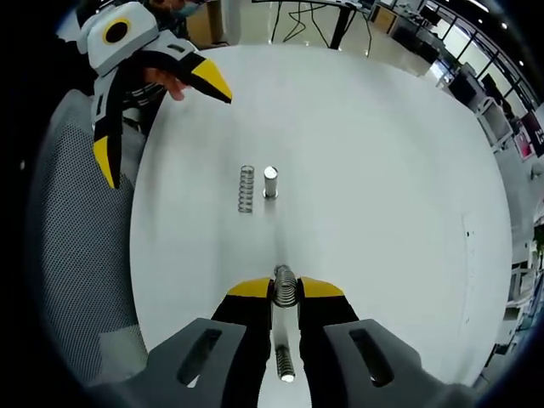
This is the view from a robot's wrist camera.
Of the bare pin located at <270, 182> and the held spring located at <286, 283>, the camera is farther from the bare pin.
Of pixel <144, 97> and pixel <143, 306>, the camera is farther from pixel <144, 97>.
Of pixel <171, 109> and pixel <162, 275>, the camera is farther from pixel <171, 109>.
